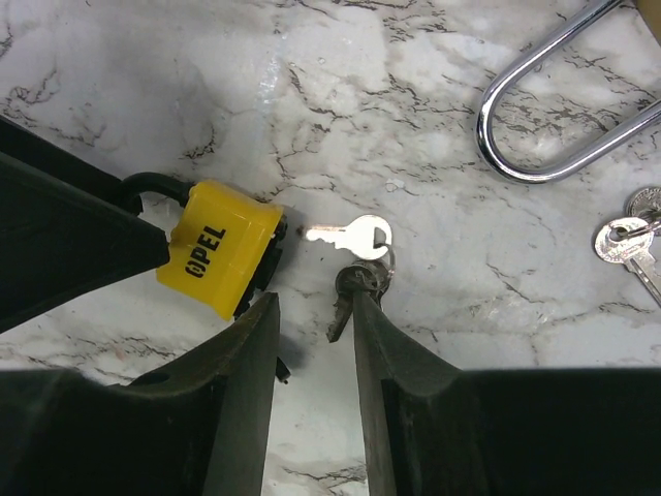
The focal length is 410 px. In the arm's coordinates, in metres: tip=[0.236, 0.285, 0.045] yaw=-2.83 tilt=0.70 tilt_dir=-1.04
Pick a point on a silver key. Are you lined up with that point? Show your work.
Silver key: at (356, 237)
Going straight down, the gripper lands at: (332, 280)
Gap right in the image ≈ 0.011 m
Gap up in the image ≈ 0.020 m
Image right, in the arm's axes = (cos(yaw), sin(yaw)) = (cos(-2.83), sin(-2.83)) = (-0.952, -0.307)
Image up, in the arm's axes = (-sin(yaw), cos(yaw)) = (0.307, -0.952)
Move = gap right * image right + gap up * image up = 0.011 * (-0.952, -0.307) + 0.020 * (0.307, -0.952) = (-0.004, -0.022) m
Goal = tip + move = (0.236, 0.285) + (-0.004, -0.022) = (0.232, 0.263) m
Distance to move = sqrt((-0.004)^2 + (-0.022)^2) = 0.022 m
Lined up (within 0.02 m)? 0.022 >= 0.02, so no
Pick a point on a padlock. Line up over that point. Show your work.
Padlock: at (225, 253)
Going straight down, the gripper lands at: (332, 280)
Gap right in the image ≈ -0.034 m
Gap up in the image ≈ 0.018 m
Image right, in the arm's axes = (cos(yaw), sin(yaw)) = (cos(-2.83), sin(-2.83)) = (-0.952, -0.307)
Image up, in the arm's axes = (-sin(yaw), cos(yaw)) = (0.307, -0.952)
Move = gap right * image right + gap up * image up = -0.034 * (-0.952, -0.307) + 0.018 * (0.307, -0.952) = (0.038, -0.007) m
Goal = tip + move = (0.236, 0.285) + (0.038, -0.007) = (0.274, 0.278) m
Distance to move = sqrt(0.038^2 + (-0.007)^2) = 0.039 m
Already lined up (within 0.02 m)? 0.039 >= 0.02, so no
